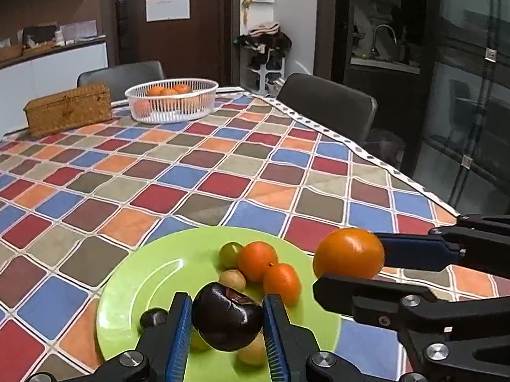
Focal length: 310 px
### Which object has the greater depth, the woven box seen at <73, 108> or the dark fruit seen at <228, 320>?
The woven box

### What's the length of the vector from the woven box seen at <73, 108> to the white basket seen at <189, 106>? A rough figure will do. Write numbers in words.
Three hundred thirty-one millimetres

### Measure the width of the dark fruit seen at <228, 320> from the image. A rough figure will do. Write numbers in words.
Twenty-eight millimetres

